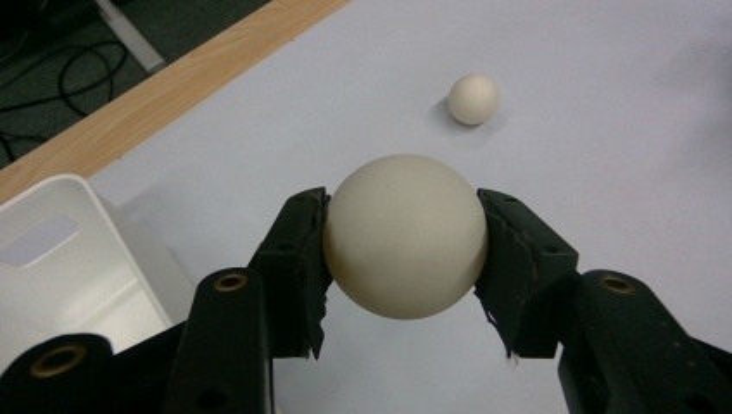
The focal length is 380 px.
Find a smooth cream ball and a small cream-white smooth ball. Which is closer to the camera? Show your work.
Smooth cream ball: pixel (408, 245), depth ≈ 8.0 cm
Small cream-white smooth ball: pixel (473, 99), depth ≈ 29.0 cm
Depths: 8.0 < 29.0
Closer: smooth cream ball
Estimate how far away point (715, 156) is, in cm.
28.8
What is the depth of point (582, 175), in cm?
29.0
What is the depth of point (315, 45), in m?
0.377
